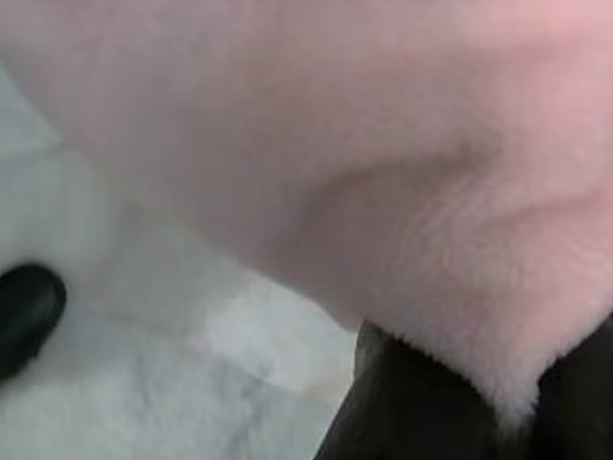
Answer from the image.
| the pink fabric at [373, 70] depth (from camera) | 6.2 centimeters |
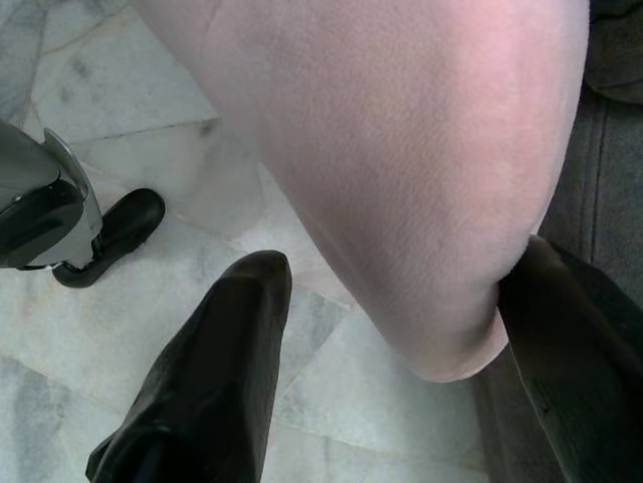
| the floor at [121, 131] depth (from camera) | 63.6 centimeters |
